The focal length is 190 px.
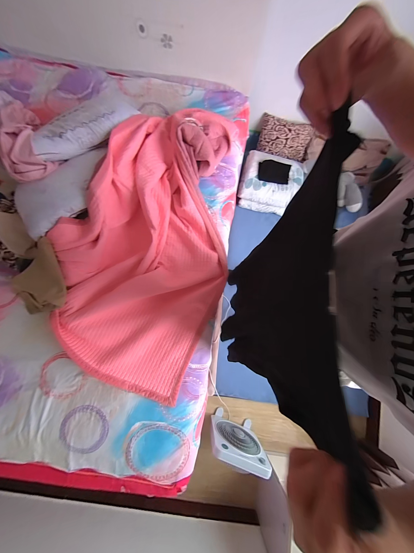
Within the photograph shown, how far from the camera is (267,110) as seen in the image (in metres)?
1.50

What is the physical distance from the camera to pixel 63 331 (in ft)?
2.90

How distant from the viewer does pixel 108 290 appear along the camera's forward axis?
91.7 centimetres

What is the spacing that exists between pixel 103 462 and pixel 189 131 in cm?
161.6

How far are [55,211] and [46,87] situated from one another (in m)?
1.15

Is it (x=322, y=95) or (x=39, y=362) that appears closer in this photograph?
(x=322, y=95)

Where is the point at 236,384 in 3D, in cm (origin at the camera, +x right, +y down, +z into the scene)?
(21.2, 78.3, 138.8)

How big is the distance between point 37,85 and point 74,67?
0.28 meters

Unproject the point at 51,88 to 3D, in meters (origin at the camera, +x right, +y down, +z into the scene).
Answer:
(-1.046, -1.260, 1.284)

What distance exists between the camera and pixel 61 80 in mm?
1291

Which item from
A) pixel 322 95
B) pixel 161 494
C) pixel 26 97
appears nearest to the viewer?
pixel 322 95

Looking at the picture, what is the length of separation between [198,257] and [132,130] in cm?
80.2

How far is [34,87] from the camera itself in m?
1.29

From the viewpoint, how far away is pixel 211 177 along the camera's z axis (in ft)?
3.80

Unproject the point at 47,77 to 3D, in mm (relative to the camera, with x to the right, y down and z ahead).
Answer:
(-1072, -1335, 1285)

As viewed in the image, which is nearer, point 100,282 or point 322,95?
point 322,95

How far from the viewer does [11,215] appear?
0.96 meters

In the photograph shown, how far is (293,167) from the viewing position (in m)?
1.53

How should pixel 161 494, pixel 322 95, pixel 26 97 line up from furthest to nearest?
1. pixel 26 97
2. pixel 161 494
3. pixel 322 95

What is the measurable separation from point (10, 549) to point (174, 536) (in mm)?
743

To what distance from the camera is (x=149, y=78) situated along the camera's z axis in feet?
4.20

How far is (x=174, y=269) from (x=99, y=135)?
814mm

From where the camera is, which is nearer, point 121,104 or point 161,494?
point 161,494
